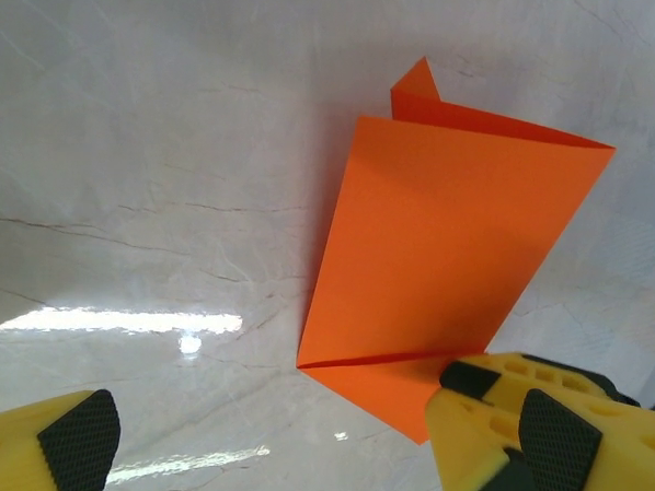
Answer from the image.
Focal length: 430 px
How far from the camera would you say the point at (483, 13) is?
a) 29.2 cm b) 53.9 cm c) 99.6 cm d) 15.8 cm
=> d
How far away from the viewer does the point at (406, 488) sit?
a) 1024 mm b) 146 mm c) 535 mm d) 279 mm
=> d
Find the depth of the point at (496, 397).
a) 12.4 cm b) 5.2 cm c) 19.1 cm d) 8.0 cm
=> c
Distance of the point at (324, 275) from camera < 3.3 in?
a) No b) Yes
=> a
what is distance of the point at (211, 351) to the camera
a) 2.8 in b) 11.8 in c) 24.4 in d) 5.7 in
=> d
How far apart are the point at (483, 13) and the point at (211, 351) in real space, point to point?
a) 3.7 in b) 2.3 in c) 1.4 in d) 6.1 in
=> d
